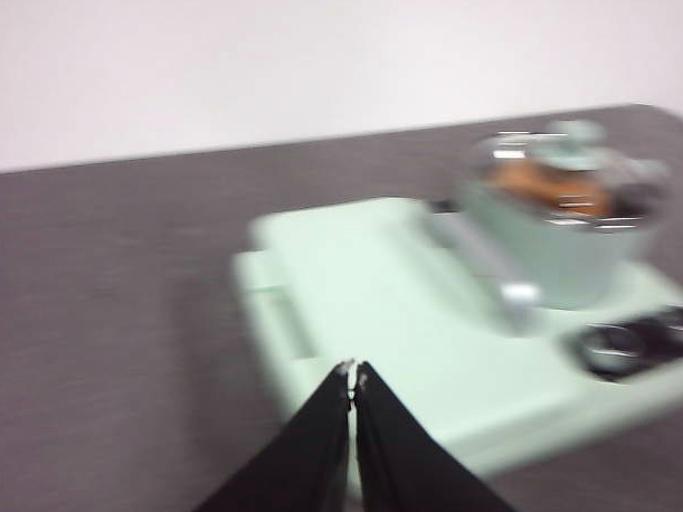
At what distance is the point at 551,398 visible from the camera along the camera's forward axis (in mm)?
315

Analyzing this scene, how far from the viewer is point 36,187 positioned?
2.059 feet

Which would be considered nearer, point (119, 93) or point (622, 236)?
point (622, 236)

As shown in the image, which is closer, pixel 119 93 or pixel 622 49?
pixel 119 93

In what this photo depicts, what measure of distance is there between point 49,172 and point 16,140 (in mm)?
53

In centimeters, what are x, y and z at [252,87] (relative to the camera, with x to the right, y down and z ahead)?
(-12.5, -23.5, 71.5)

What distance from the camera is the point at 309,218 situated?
1.500 feet

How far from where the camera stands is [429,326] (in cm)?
35.5

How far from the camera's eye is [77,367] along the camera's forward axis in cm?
42.2

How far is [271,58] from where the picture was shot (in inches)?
27.59

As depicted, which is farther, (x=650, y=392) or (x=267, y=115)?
(x=267, y=115)

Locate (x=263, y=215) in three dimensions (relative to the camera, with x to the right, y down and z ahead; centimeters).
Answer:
(-9.4, -4.9, 61.0)

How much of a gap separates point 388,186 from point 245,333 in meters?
0.313

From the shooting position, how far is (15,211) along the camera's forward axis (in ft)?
1.925

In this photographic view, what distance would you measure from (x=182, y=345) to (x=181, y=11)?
16.53 inches

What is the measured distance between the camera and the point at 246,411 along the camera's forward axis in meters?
0.396

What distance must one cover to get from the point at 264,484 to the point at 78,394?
0.388 meters
